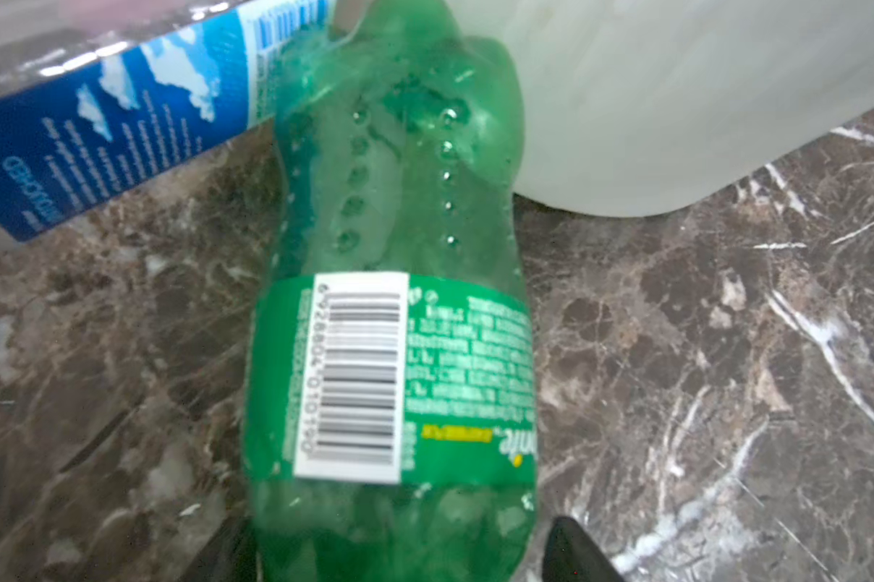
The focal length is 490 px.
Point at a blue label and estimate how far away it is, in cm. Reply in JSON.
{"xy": [127, 109], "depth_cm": 10.3}
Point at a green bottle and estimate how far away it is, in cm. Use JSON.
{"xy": [393, 377], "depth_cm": 7.9}
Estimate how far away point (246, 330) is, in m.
0.133
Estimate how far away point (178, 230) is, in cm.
13.8
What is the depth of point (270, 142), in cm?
15.5
